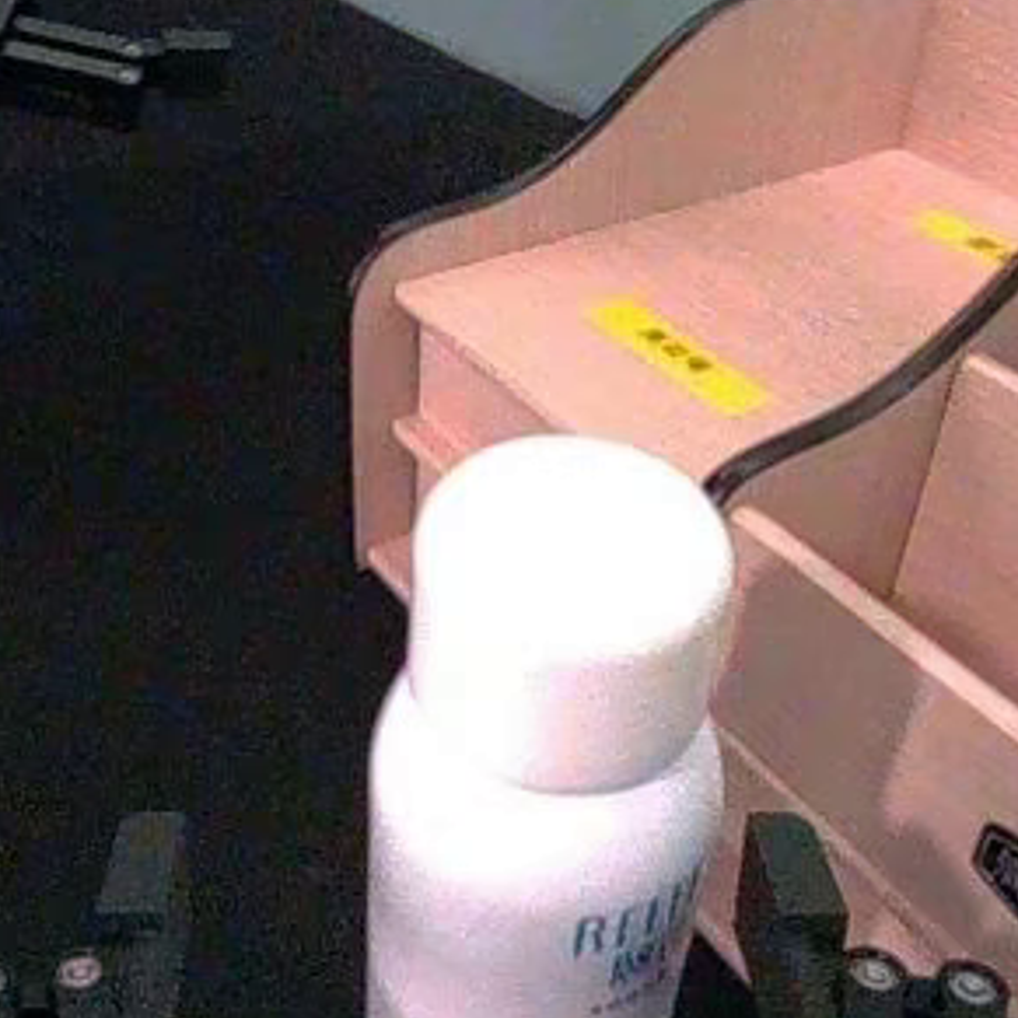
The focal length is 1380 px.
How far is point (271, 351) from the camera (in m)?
0.460
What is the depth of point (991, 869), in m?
0.211
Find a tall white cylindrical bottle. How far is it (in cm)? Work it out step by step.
Pixel: (543, 760)
Edge pixels: (370, 783), (720, 800)
Apparent size = √((720 − 370)² + (800 − 783)²) = 350 px
Real size ≈ 4.2 cm
Distance = focal length × real size ÷ apparent size = 1380 × 4.2 ÷ 350 = 16.6 cm
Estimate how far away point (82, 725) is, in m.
0.320
